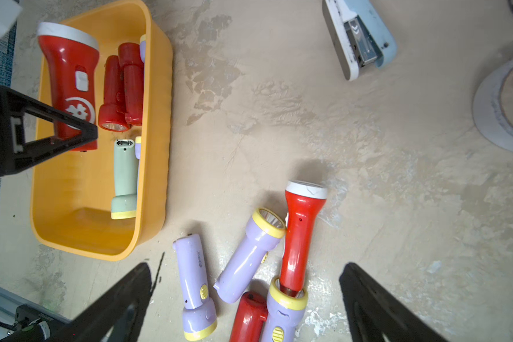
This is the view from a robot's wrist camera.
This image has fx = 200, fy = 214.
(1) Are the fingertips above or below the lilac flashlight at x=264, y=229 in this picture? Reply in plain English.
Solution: In the picture, the fingertips are below the lilac flashlight at x=264, y=229.
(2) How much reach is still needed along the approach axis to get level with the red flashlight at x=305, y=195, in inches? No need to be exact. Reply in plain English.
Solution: Estimated 5 inches.
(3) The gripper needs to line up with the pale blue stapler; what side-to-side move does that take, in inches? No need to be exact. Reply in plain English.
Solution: Should be 5 inches to the right.
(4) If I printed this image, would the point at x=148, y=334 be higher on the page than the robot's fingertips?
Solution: No.
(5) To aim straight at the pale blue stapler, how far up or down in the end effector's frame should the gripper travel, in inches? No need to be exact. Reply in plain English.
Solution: Shift 4 inches up to line up.
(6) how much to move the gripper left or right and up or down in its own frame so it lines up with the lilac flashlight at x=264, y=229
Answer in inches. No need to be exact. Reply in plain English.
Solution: Move the gripper 1 inch to the right and 3 inches down.
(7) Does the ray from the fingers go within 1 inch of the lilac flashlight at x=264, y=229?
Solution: No
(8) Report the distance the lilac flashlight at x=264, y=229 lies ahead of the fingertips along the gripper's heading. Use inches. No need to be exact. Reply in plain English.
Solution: Approximately 5 inches.
